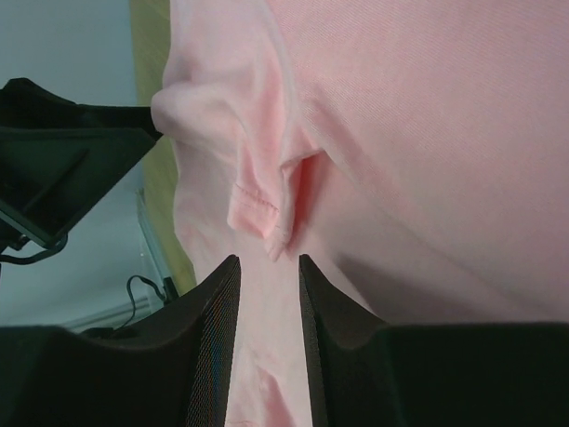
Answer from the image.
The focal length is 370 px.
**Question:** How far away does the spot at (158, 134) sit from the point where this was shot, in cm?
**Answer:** 26.6 centimetres

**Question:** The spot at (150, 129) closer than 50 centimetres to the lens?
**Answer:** yes

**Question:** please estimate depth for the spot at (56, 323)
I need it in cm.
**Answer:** 74.2 centimetres

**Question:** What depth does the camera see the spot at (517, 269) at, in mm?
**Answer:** 85 millimetres

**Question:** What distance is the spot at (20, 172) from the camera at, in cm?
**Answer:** 19.5 centimetres

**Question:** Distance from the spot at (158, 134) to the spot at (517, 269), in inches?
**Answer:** 9.6 inches

